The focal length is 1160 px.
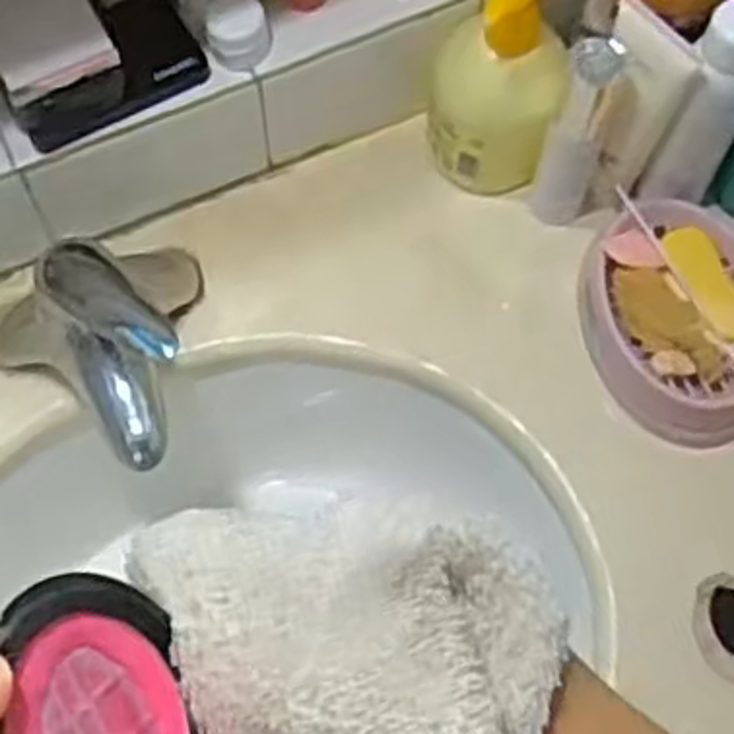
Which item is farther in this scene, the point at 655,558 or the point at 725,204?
the point at 725,204

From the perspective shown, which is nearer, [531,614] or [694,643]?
[531,614]

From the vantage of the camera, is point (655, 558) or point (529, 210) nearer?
point (655, 558)

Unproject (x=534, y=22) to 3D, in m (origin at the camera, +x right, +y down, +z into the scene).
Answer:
(0.096, -0.197, 0.665)

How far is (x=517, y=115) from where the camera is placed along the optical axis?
2.275 feet

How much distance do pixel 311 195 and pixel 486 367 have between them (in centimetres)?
16.7

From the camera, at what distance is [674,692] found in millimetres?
653

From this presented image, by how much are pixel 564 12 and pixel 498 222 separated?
0.14 meters

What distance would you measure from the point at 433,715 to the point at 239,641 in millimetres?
48

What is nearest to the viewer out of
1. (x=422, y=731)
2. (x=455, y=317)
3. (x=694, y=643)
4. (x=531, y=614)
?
(x=422, y=731)

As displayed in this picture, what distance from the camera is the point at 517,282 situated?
74.3cm

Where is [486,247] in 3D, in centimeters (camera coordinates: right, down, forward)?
(7.7, -7.8, 75.8)

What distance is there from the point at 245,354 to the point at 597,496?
0.23 metres

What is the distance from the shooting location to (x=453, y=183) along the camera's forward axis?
77.0cm

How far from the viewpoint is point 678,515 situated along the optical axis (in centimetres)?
67.9

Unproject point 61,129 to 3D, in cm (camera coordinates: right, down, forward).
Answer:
(-17.5, -13.7, 65.3)

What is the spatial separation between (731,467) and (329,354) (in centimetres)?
24.6

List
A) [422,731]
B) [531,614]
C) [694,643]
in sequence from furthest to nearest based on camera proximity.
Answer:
1. [694,643]
2. [531,614]
3. [422,731]

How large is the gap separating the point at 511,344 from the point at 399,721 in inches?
20.02

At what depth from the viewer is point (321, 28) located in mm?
723

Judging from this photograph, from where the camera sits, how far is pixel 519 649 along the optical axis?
0.26 m

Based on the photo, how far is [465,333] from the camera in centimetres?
73.4

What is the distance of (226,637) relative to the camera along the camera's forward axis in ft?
0.85
